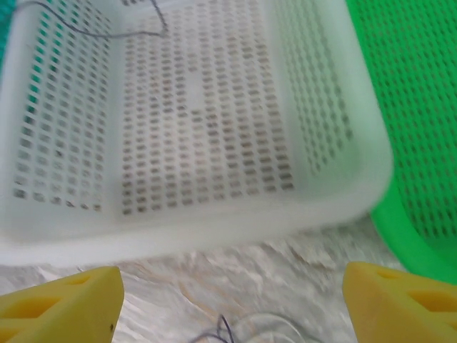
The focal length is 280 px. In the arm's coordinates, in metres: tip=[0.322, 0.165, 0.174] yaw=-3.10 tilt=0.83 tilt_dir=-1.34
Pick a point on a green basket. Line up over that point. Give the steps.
Green basket: pixel (407, 36)
Going straight down, the gripper lands at: (271, 278)
Gap right in the image ≈ 0.153 m
Gap up in the image ≈ 0.223 m
Image right, in the arm's axes = (cos(yaw), sin(yaw)) = (cos(-3.10), sin(-3.10)) = (-0.999, -0.042)
Image up, in the arm's axes = (-sin(yaw), cos(yaw)) = (0.042, -0.999)
Move = gap right · image right + gap up · image up = 0.153 · (-0.999, -0.042) + 0.223 · (0.042, -0.999) = (-0.143, -0.229) m
Goal = tip + move = (0.322, 0.165) + (-0.143, -0.229) = (0.179, -0.064) m
Distance to move = √((-0.143)² + (-0.229)²) = 0.270 m
Lined up before the move (within 0.02 m)? 0.270 ≥ 0.02, so no
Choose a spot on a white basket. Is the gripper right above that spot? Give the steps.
White basket: pixel (230, 130)
Going straight down, the gripper lands at: (271, 278)
Gap right in the image ≈ -0.029 m
Gap up in the image ≈ 0.142 m
Image right, in the arm's axes = (cos(yaw), sin(yaw)) = (cos(-3.10), sin(-3.10)) = (-0.999, -0.042)
Image up, in the arm's axes = (-sin(yaw), cos(yaw)) = (0.042, -0.999)
Move = gap right · image right + gap up · image up = -0.029 · (-0.999, -0.042) + 0.142 · (0.042, -0.999) = (0.035, -0.141) m
Goal = tip + move = (0.322, 0.165) + (0.035, -0.141) = (0.357, 0.024) m
Distance to move = √(0.035² + (-0.141)²) = 0.145 m
Lined up (within 0.02 m)? 0.145 ≥ 0.02, so no
